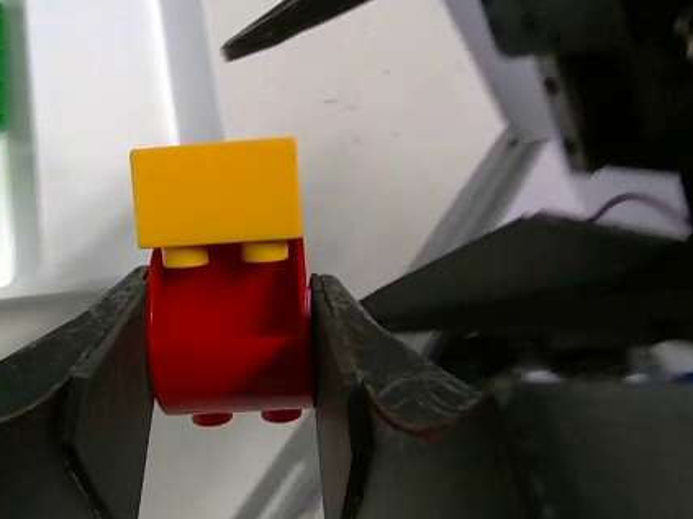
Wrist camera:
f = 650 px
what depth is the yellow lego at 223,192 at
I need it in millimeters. 125 millimeters
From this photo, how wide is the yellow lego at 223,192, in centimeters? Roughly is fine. 2 centimeters
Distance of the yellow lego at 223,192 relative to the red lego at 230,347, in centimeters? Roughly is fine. 3 centimeters
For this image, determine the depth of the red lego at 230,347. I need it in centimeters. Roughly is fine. 13 centimeters
